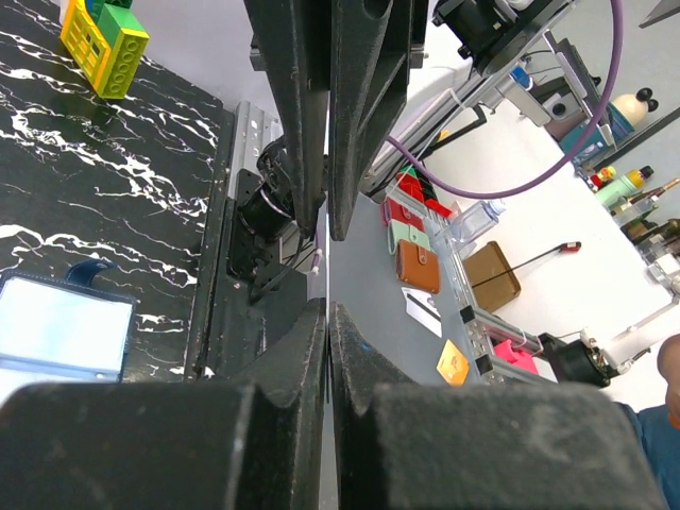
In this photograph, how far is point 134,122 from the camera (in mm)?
533

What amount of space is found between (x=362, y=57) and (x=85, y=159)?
42.5 centimetres

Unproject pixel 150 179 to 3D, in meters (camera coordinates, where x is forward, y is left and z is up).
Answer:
(0.496, 0.218, 0.095)

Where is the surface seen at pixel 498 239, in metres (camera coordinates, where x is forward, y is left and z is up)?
(2.753, -1.105, 0.125)

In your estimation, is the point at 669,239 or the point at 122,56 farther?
the point at 669,239

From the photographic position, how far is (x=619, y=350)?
2.822ft

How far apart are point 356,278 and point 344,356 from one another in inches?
22.35

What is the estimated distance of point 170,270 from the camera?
442 millimetres

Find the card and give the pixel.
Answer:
(328, 278)

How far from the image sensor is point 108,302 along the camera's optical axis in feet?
1.20

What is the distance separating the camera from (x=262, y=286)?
50.3cm

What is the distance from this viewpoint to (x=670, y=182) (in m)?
2.24

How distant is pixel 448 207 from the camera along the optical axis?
10.869 ft

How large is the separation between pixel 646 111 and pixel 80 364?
311.8 cm

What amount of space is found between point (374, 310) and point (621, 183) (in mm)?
2341

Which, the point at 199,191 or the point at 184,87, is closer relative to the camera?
the point at 199,191

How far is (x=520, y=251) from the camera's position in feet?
8.54

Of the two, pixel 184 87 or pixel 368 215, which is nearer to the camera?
pixel 184 87
